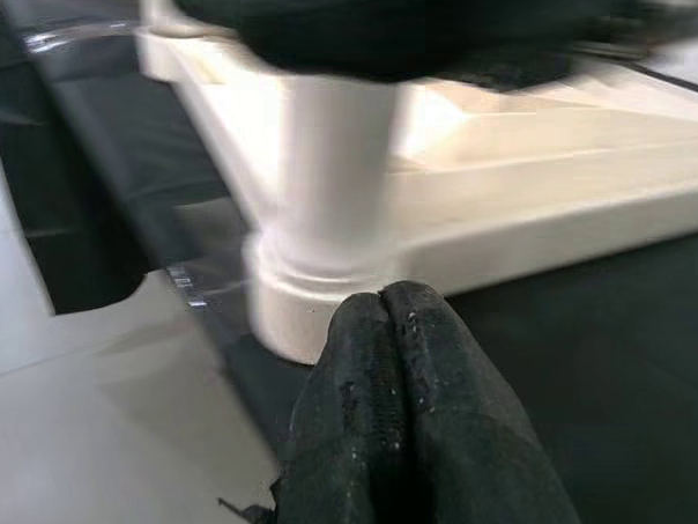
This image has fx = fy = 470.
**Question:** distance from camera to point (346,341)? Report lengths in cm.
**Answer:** Close to 7 cm.

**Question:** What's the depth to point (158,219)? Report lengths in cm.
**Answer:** Estimated at 24 cm.

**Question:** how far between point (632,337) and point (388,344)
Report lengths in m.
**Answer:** It's about 0.18 m.

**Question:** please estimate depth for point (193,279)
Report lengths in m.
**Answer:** Roughly 0.21 m.

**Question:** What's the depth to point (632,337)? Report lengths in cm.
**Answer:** It's about 21 cm away.

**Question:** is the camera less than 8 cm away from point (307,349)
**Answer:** no

